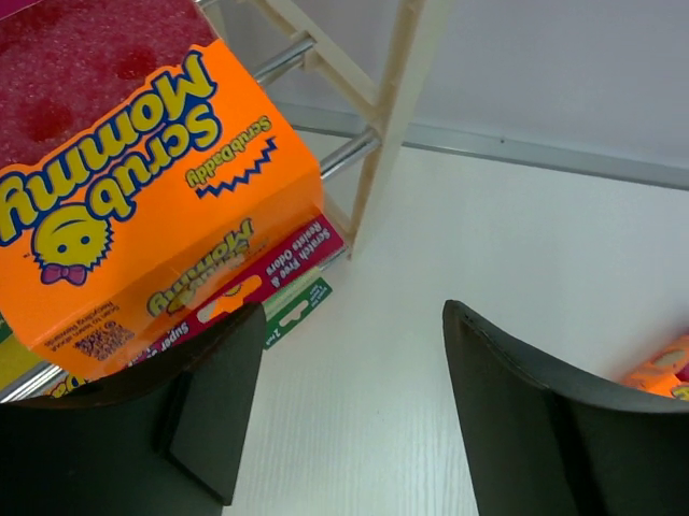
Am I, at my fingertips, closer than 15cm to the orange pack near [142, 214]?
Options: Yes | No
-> Yes
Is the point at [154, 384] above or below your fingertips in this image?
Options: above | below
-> below
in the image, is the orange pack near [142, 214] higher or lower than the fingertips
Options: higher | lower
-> higher
